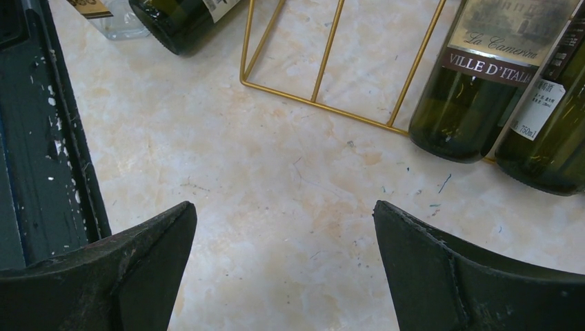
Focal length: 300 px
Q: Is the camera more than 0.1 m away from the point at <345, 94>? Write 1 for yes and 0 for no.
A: 1
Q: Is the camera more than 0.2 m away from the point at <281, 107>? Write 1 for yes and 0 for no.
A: 1
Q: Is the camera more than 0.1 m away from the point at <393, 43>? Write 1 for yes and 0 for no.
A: 1
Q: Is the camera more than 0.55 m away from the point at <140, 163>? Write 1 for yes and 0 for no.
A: 0
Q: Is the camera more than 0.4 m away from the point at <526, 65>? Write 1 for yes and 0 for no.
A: 0
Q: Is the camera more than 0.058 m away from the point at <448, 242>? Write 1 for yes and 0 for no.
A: 1
